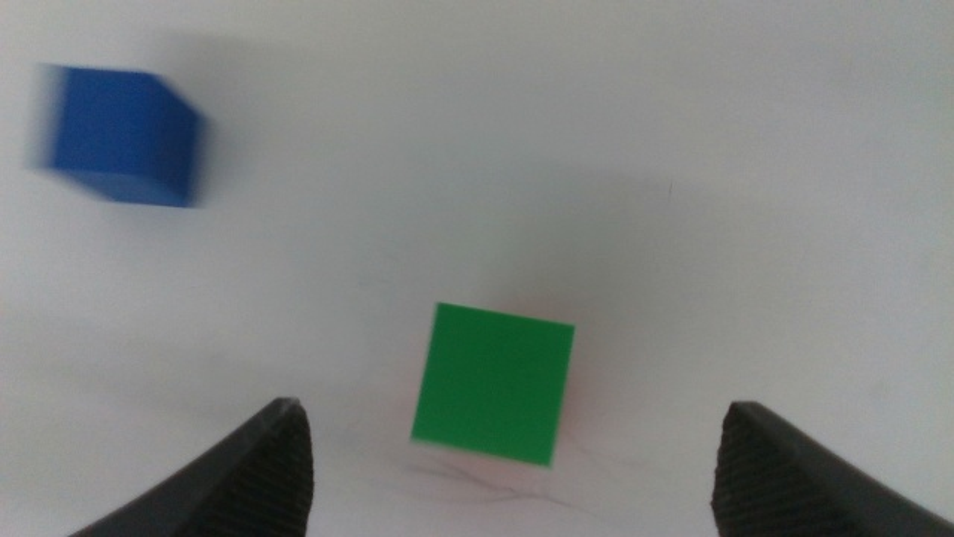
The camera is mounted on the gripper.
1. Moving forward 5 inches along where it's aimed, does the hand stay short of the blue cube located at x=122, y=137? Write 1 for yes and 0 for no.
1
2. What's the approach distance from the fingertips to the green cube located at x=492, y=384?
109 millimetres.
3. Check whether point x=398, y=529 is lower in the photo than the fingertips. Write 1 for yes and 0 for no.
1.
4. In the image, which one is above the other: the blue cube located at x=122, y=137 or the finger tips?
The blue cube located at x=122, y=137.
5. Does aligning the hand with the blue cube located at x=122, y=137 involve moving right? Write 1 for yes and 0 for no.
0
